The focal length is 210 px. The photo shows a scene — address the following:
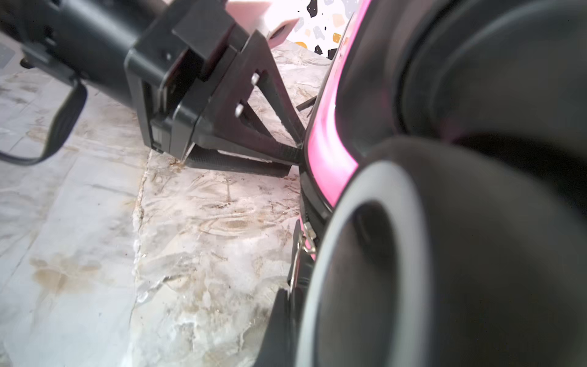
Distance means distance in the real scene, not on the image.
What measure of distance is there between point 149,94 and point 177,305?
0.546 ft

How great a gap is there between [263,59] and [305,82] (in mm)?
360

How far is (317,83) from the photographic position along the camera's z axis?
44.8 cm

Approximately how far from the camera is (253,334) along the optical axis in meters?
0.174

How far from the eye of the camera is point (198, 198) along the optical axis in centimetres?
24.2

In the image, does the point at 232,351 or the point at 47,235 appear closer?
the point at 232,351

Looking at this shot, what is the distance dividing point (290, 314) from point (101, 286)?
197 mm

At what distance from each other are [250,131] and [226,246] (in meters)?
0.141

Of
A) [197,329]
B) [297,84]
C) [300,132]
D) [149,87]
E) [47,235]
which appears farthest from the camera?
[297,84]

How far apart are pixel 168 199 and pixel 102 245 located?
2.70 inches

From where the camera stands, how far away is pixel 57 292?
17.2cm

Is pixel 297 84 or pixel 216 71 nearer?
pixel 216 71

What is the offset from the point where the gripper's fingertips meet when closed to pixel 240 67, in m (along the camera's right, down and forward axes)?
(-0.025, -0.105, 0.009)

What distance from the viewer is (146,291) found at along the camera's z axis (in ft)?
0.595

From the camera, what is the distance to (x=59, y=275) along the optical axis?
0.589ft

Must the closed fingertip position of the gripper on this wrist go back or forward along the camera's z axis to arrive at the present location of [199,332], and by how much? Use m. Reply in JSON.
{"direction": "forward", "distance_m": 0.074}

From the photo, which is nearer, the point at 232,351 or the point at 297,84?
the point at 232,351

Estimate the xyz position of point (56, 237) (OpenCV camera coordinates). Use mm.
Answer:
(-224, 49, 197)

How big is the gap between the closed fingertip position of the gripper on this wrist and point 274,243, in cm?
13.0

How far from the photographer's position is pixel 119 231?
20.8 centimetres

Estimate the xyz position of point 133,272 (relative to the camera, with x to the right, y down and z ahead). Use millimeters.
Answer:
(-144, 77, 188)

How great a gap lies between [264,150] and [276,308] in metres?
0.075

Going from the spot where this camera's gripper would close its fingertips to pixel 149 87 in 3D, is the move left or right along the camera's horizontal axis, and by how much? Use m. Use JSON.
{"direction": "left", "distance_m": 0.057}

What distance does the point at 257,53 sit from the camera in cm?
11.1

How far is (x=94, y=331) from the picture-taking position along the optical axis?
161 mm

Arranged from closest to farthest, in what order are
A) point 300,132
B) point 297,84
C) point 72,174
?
point 300,132
point 72,174
point 297,84

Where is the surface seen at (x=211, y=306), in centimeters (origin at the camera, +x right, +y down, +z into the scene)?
(-6.9, 10.2, 18.1)
